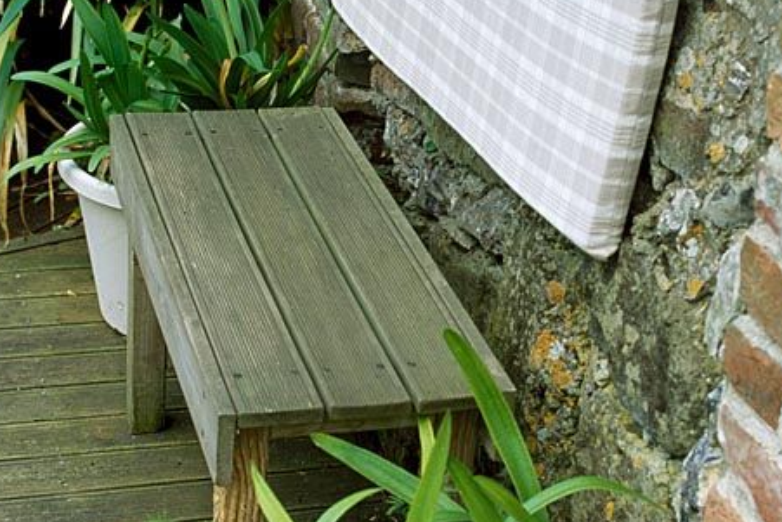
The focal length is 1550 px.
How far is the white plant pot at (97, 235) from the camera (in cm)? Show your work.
Opposite edges: (72, 160), (126, 335)
Real span ≈ 36.9 cm
Span in the image = √((126 − 72)² + (335 − 160)²) = 183 px
Depth = focal length × real span / span in the image = 1550 × 36.9 / 183 = 312.5 cm
